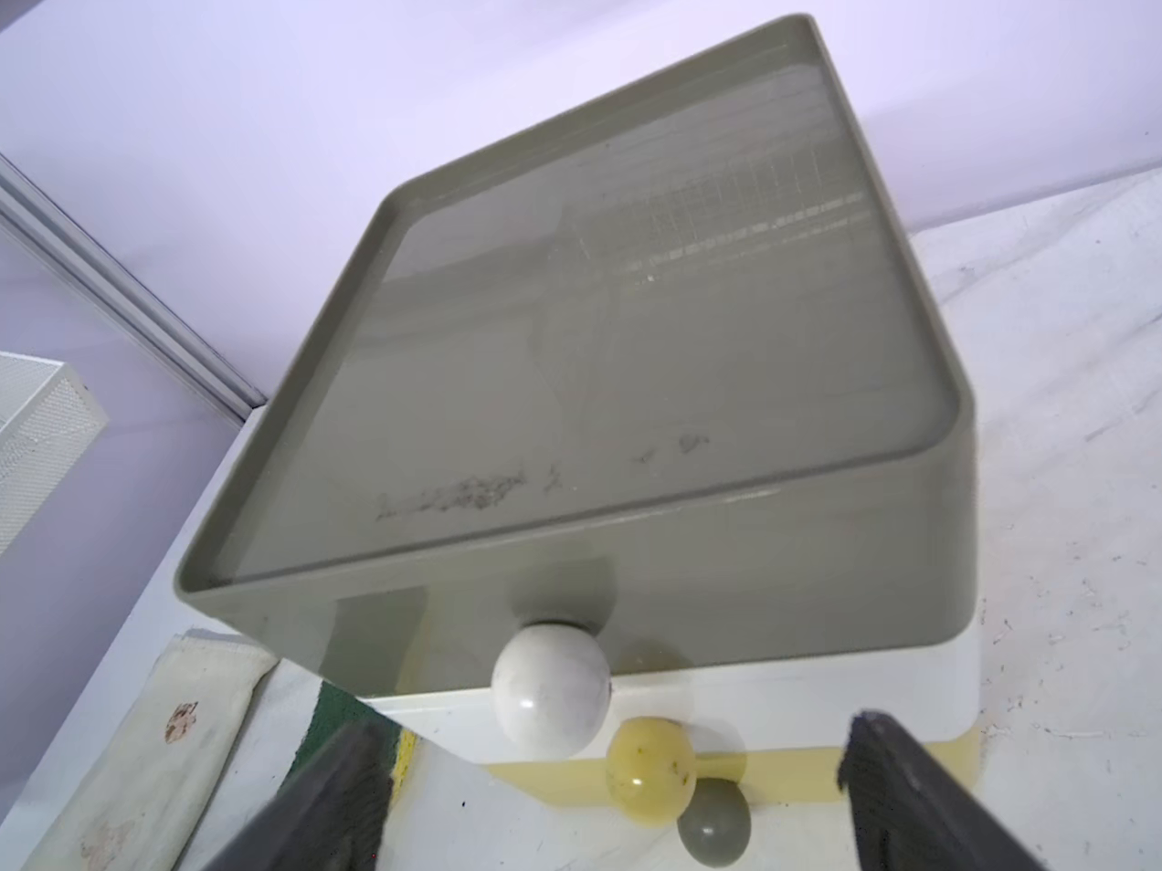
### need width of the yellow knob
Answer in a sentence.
The true width of the yellow knob is 1.1 inches.

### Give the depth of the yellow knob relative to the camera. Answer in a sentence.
The yellow knob is at a depth of 7.2 inches.

